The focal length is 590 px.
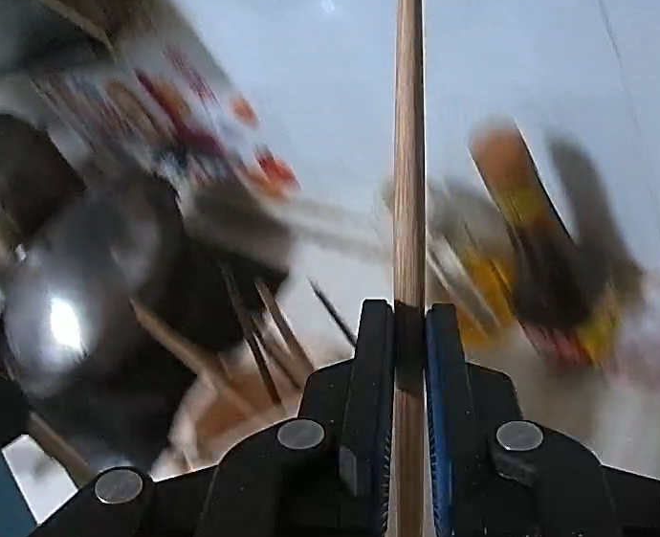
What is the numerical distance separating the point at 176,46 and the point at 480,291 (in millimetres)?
394

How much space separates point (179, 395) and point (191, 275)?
0.475 feet

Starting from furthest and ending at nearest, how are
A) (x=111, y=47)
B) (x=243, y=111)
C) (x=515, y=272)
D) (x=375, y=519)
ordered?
1. (x=243, y=111)
2. (x=111, y=47)
3. (x=515, y=272)
4. (x=375, y=519)

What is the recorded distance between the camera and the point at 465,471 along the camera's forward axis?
7.8 cm

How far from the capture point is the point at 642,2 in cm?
24.0

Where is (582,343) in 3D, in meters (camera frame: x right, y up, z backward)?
(0.178, -0.058, -0.394)

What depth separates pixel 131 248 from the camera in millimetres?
665

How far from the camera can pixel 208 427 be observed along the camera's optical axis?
342 millimetres

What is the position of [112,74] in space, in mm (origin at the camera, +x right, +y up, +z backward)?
(-313, 259, -757)

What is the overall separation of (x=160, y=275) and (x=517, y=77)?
43.7 centimetres

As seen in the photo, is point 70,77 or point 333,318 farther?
point 70,77

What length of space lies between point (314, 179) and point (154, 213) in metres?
0.20

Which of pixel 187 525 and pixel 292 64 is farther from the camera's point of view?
pixel 292 64

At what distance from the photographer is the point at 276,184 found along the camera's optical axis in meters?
0.72

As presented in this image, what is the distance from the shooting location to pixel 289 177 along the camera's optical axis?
0.68 m

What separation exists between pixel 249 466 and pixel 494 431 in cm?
3.5

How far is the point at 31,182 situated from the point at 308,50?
2.090 feet

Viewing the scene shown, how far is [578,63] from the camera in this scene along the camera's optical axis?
30.1cm

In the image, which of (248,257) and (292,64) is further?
(248,257)

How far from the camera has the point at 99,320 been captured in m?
0.62

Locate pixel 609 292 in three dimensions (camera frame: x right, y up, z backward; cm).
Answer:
(18.9, -2.1, -37.1)

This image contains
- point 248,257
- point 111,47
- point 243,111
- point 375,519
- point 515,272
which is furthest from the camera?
point 248,257

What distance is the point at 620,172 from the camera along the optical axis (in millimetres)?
355
